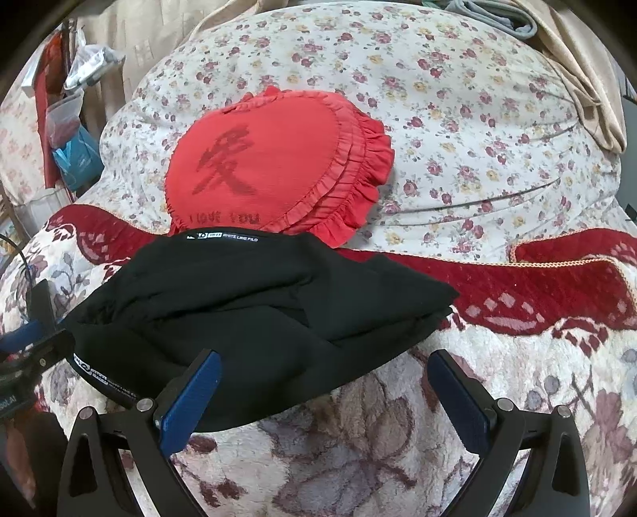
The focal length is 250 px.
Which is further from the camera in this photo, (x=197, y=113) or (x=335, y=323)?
(x=197, y=113)

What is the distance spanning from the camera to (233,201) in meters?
0.325

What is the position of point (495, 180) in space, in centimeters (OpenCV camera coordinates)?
(32.4, -18.9, 34.0)

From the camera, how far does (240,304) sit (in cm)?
24.3

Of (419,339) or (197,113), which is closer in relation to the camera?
(419,339)

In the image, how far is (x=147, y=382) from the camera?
17.6 centimetres

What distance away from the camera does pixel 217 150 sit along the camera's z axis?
32.5 centimetres

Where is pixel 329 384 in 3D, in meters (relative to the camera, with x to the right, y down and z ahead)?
(0.006, 0.072, 0.162)

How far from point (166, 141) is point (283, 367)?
646 millimetres

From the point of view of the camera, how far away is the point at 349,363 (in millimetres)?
174

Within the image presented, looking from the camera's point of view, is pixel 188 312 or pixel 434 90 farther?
pixel 434 90

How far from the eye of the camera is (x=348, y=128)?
30.8 centimetres

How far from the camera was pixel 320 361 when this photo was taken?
185mm

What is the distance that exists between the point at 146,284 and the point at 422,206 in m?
0.433

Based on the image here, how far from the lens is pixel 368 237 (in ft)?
1.397

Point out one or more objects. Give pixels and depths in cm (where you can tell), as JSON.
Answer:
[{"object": "red-and-cream blanket", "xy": [557, 358]}, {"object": "floral duvet", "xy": [458, 99], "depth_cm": 32.2}]

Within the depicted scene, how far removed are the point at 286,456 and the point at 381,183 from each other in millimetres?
360

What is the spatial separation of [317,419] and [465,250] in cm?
37.5
